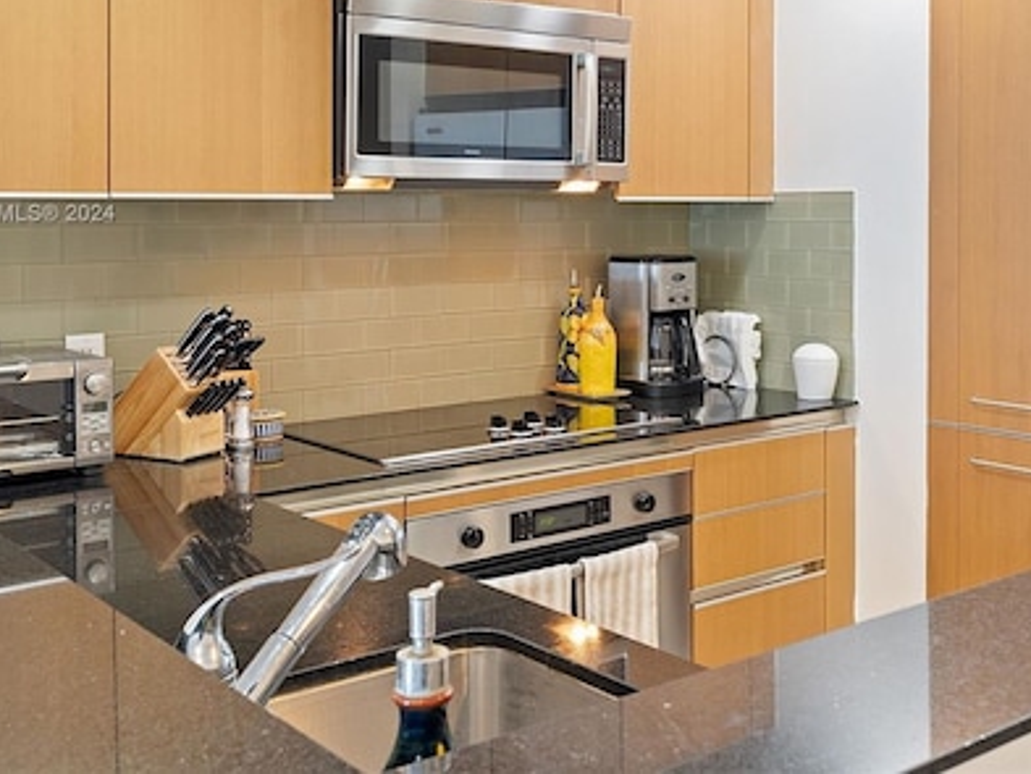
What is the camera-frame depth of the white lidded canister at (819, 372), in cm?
359.4
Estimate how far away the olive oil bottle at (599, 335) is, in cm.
362.3
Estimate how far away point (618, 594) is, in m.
3.037
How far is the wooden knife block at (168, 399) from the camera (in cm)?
268.4
